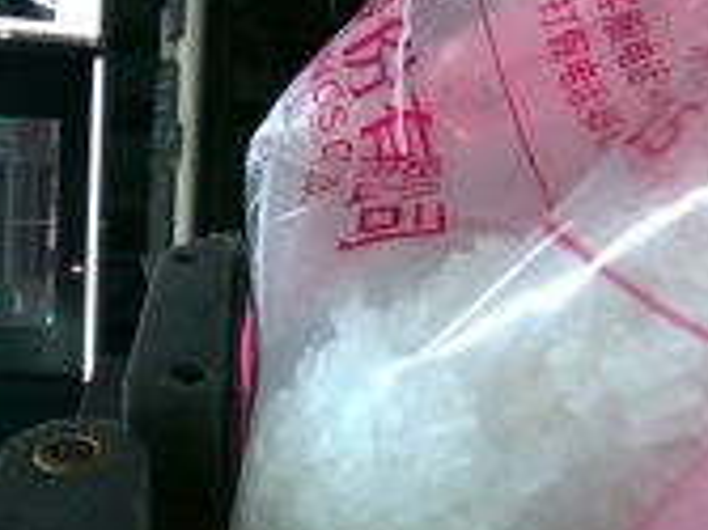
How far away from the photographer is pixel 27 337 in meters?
1.657

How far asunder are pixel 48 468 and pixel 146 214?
1701 mm

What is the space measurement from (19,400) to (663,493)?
5.700 ft

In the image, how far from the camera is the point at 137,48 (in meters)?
1.759

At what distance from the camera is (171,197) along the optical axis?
1.476 m

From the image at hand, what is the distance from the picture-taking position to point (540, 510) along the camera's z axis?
6.2 centimetres

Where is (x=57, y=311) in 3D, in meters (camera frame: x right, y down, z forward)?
(-0.551, 0.087, 1.669)

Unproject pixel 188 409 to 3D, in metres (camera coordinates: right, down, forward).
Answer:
(-0.015, 0.013, 0.084)

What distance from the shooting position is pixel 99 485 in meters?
0.071

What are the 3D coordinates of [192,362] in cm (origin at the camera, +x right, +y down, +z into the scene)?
(-1.6, 1.0, 9.0)

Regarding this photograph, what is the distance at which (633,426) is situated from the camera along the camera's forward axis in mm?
60

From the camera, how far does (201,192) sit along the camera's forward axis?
4.252ft

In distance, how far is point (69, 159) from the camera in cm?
167.8

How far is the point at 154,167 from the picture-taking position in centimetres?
166.5
